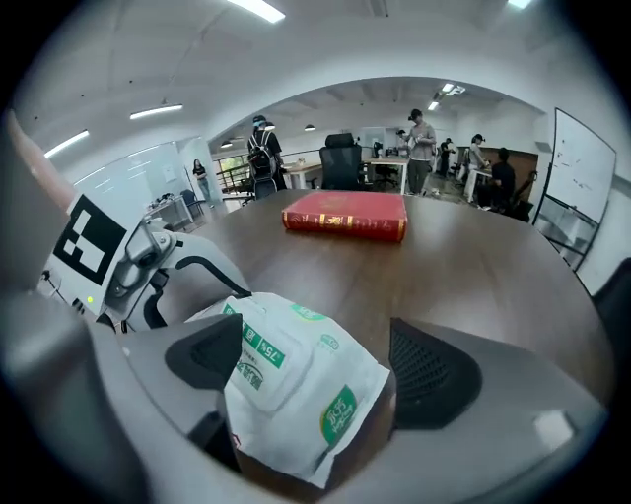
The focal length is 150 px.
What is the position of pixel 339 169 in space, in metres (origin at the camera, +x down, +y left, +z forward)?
(-0.993, -0.307, 1.778)

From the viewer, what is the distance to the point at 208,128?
357.0 cm

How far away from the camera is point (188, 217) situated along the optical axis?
12.324ft

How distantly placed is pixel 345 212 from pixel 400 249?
0.452ft

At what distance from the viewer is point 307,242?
0.320 meters

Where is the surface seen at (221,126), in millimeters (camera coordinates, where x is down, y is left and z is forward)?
(-3702, 2891, 3361)

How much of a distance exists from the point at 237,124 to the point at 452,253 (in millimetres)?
5295

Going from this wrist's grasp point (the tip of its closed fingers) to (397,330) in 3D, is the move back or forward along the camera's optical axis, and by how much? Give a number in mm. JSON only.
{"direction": "back", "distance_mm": 31}

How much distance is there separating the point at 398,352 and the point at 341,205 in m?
0.325

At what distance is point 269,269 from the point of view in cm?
26.2

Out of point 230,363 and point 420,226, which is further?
point 420,226

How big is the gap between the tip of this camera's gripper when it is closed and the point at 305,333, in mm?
30

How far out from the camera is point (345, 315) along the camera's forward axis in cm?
17.2

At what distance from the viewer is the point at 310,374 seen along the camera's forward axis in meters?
0.093

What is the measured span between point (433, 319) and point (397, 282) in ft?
0.236

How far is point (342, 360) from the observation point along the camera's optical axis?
3.95 inches

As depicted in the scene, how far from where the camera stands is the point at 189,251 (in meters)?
0.134

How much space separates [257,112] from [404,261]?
4.676m

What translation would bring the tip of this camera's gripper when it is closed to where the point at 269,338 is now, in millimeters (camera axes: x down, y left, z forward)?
(28, 34, 11)

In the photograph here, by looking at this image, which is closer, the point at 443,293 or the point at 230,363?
the point at 230,363

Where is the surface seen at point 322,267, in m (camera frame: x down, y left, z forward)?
(0.034, -0.012, 0.250)

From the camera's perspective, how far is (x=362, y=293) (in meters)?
0.195

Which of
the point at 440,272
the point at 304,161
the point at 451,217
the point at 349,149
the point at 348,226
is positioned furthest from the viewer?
the point at 304,161

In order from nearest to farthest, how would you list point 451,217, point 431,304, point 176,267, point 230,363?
point 230,363, point 176,267, point 431,304, point 451,217

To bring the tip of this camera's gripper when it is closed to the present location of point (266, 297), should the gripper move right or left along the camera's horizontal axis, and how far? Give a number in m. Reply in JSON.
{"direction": "left", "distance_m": 0.049}

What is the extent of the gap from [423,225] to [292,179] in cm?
225.1

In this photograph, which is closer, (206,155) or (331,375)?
(331,375)
